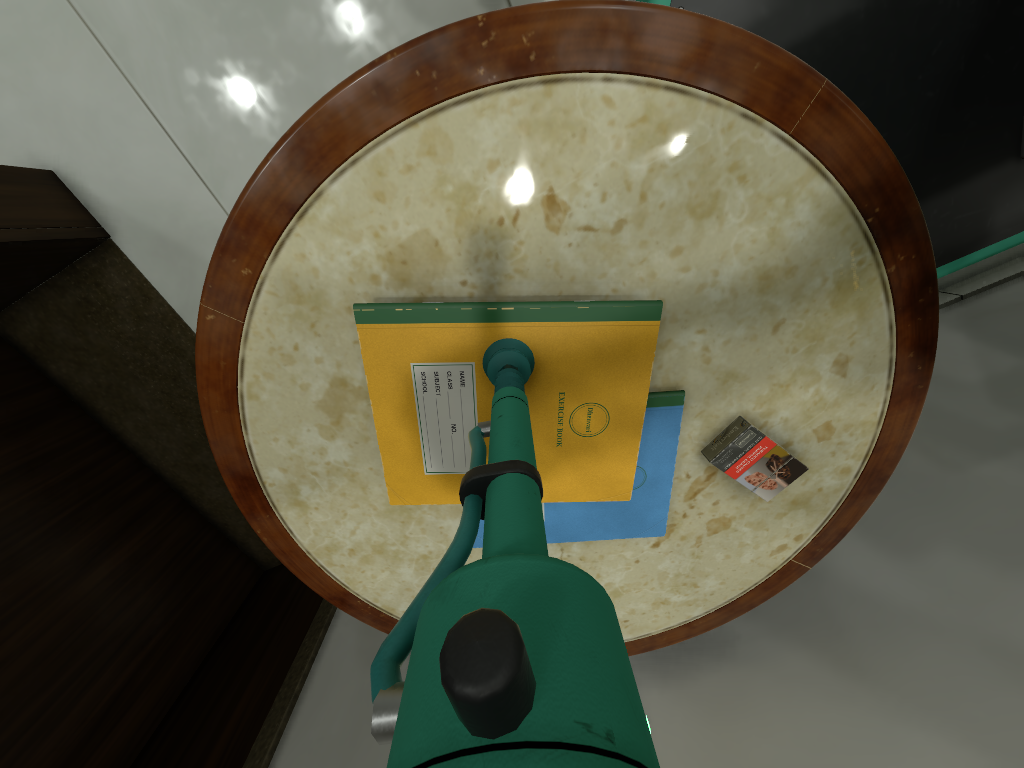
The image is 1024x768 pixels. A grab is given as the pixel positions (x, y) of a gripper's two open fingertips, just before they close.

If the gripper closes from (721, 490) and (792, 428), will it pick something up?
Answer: Yes

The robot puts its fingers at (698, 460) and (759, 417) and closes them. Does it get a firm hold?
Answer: Yes

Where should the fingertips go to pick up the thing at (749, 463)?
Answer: [[720, 481], [781, 429]]

